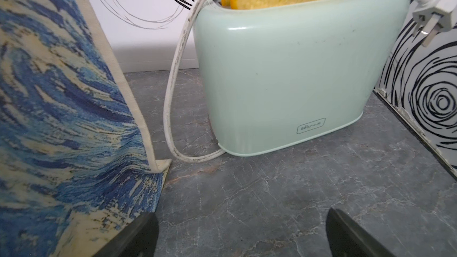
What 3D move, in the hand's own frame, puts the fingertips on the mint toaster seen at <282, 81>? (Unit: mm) Go 37 mm right, 39 mm up and 104 mm forward.
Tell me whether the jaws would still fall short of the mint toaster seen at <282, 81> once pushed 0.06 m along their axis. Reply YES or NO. YES
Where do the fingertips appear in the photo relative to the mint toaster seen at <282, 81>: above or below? The fingertips appear below the mint toaster seen at <282, 81> in the photo.
